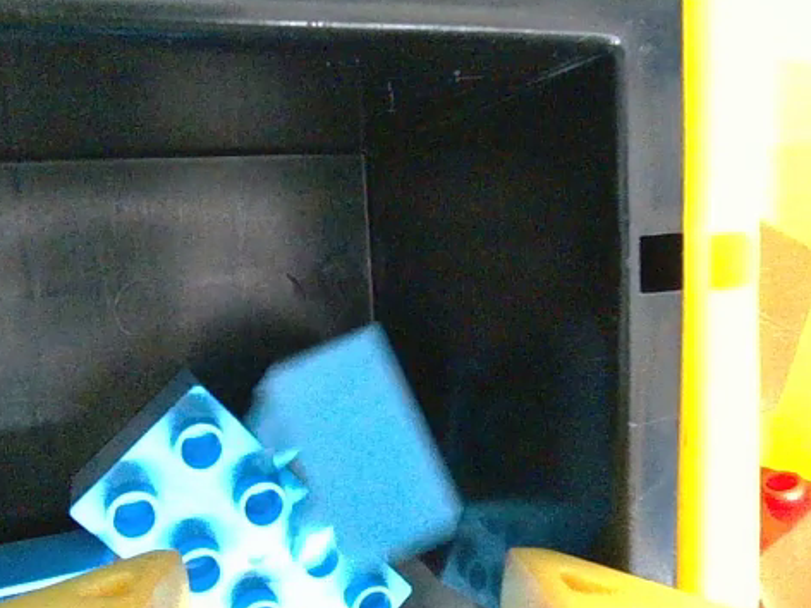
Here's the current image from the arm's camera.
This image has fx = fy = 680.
In normalised coordinates running from -1 at the right edge to +1 at the left edge, is the blue studded brick at column 239, row 550's horizontal coordinate negative or positive? -> positive
Hit the blue studded brick at column 239, row 550 from its left side, as seen in the image: would it move toward the picture's middle? -> yes
